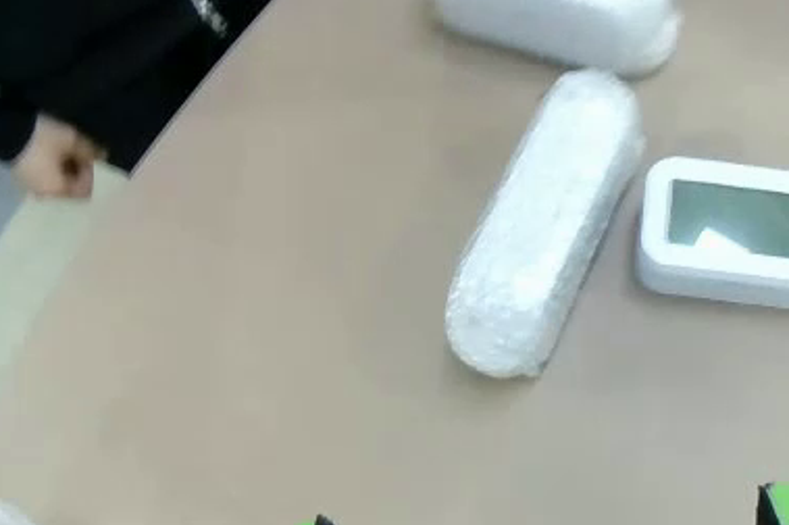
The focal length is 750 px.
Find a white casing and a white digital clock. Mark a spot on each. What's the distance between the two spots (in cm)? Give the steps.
White casing: pixel (748, 278), depth ≈ 40.6 cm
White digital clock: pixel (729, 234), depth ≈ 41.1 cm
Difference across the image ≈ 2.6 cm
Depth difference = 41.1 − 40.6 = 0.5 cm
Straight-line distance = √(difference across the image² + depth difference²) = √(2.6² + 0.5²) = 2.6 cm
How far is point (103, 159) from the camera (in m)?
0.68
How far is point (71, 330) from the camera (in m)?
0.47
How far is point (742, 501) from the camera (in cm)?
41.1
